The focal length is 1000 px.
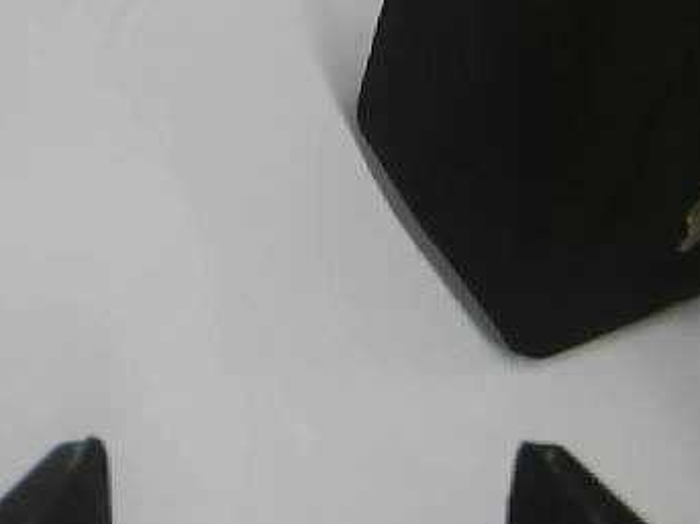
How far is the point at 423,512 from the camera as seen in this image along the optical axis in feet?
1.06

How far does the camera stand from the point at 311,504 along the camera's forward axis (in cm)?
31.8

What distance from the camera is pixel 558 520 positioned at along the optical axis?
0.10 meters

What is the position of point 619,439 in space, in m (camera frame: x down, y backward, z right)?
(0.060, -0.348, 0.091)

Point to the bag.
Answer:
(556, 96)

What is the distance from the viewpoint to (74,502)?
0.10 meters

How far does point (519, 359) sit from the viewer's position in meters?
0.36

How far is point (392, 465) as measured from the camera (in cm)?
32.9

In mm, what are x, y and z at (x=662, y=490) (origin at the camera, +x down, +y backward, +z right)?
(76, -341, 103)

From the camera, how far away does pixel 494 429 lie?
1.125 feet

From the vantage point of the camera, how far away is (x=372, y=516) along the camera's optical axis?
31.9 cm
